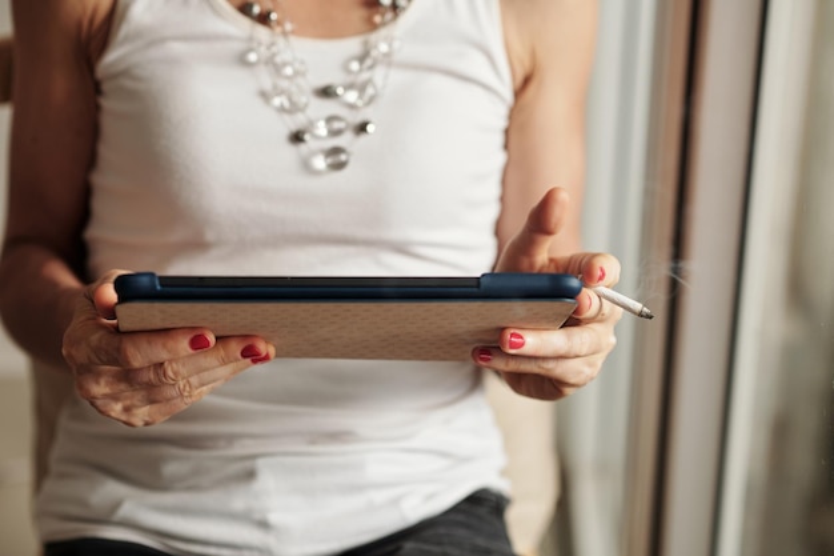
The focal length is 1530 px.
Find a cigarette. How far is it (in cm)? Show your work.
Pixel: (624, 302)
Edges: (590, 288), (653, 316)
Size in the image = √((653 - 590)² + (316 - 288)²) = 69 px
Actual size ≈ 3.8 cm
Depth = focal length × actual size / size in the image = 1530 × 3.8 / 69 = 84.3 cm
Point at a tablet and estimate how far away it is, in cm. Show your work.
Pixel: (351, 312)
Edges: (119, 308), (570, 312)
Size in the image = √((570 - 119)² + (312 - 308)²) = 451 px
Actual size ≈ 22.7 cm
Depth = focal length × actual size / size in the image = 1530 × 22.7 / 451 = 77.0 cm
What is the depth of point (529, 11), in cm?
99.8
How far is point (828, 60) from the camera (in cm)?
84.8
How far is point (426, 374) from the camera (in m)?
1.00
